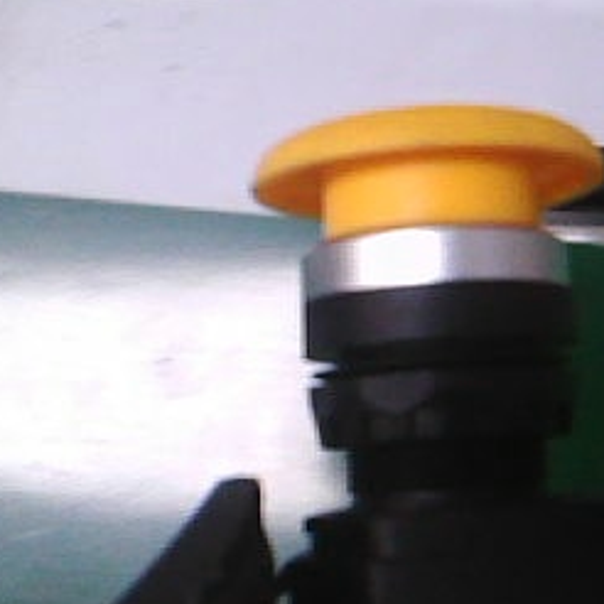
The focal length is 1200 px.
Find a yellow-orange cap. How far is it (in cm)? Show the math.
Location: (408, 165)
Opposite edges: (255, 180), (603, 157)
Span in the image = sqrt((603 - 255)^2 + (180 - 157)^2) = 349 px
Actual span ≈ 3.5 cm
Distance = focal length * actual span / span in the image = 1200 * 3.5 / 349 = 12.0 cm
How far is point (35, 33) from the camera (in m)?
0.315
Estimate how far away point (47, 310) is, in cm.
23.2
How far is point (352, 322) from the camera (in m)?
0.112
